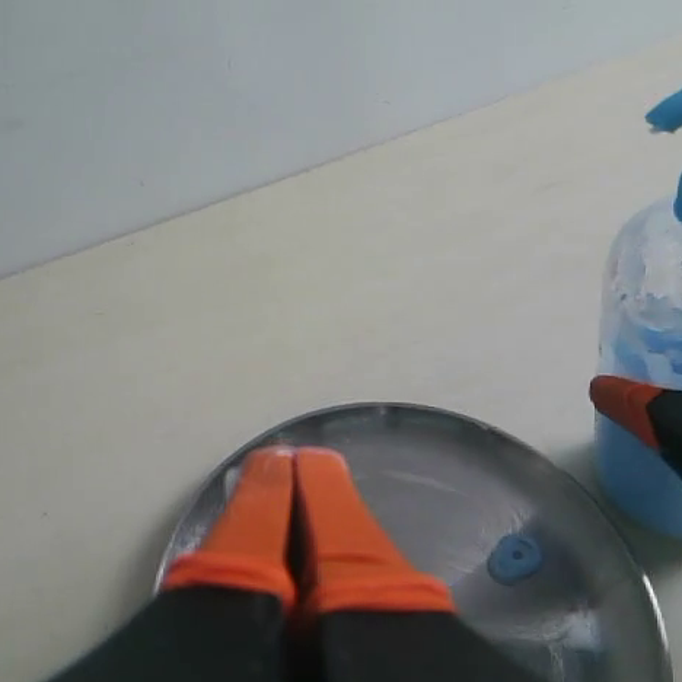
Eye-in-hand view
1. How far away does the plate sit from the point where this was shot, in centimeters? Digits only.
43.6
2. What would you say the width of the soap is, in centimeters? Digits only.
3.0
